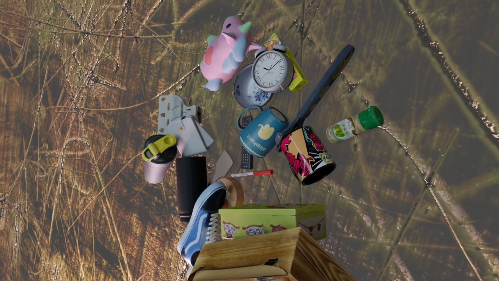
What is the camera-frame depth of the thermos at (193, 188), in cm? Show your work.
Edges: (184, 156), (187, 222)
Real span across the line of sight ~ 18.5 cm
Apparent span = sqrt((187 - 184)**2 + (222 - 156)**2) = 66 px
Focal length ~ 360 px
Depth = focal length * real span / apparent span = 360 * 18.5 / 66 = 100.9 cm
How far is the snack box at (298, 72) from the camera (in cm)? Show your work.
Edges: (270, 36), (301, 88)
Real span across the line of sight ~ 14.2 cm
Apparent span = sqrt((301 - 270)**2 + (88 - 36)**2) = 61 px
Depth = focal length * real span / apparent span = 360 * 14.2 / 61 = 83.8 cm
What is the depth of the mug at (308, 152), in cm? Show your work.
Edges: (290, 133), (320, 180)
Real span across the line of sight ~ 12.1 cm
Apparent span = sqrt((320 - 290)**2 + (180 - 133)**2) = 56 px
Depth = focal length * real span / apparent span = 360 * 12.1 / 56 = 77.8 cm
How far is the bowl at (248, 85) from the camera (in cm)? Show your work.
Edges: (240, 70), (264, 105)
Real span across the line of sight ~ 10.3 cm
Apparent span = sqrt((264 - 240)**2 + (105 - 70)**2) = 42 px
Depth = focal length * real span / apparent span = 360 * 10.3 / 42 = 88.3 cm
